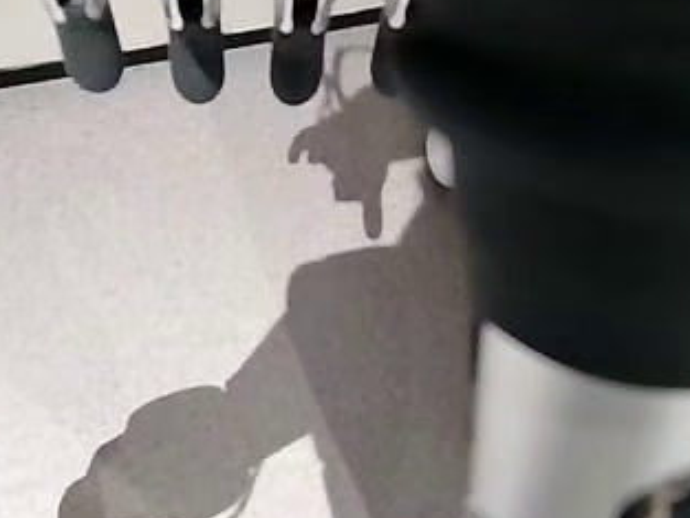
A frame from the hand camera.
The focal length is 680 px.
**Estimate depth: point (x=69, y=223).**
It's 21.6 inches away.

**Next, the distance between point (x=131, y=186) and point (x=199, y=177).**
Straight line: 2.4 inches.

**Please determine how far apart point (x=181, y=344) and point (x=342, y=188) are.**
About 8.5 inches, straight-line.

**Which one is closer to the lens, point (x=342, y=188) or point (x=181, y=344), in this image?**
Point (x=181, y=344), it seems.

